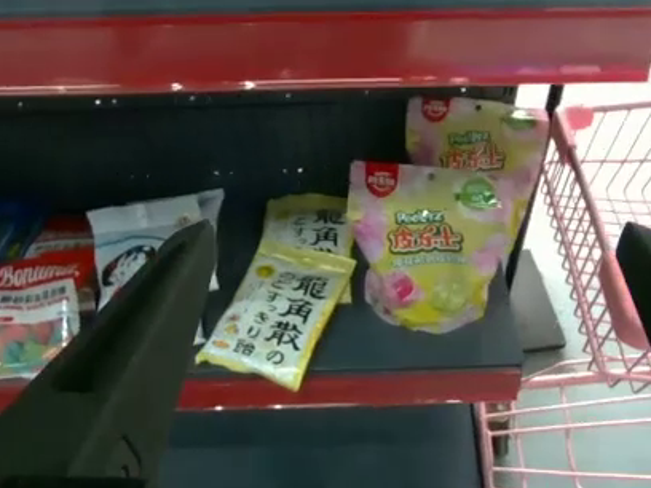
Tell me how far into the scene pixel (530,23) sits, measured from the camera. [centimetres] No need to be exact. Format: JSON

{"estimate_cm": 29}

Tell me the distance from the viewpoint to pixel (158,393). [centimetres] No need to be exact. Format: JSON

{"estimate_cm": 10}

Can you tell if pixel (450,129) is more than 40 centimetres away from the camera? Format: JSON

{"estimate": true}

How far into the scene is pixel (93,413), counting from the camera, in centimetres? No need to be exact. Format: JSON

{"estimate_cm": 8}

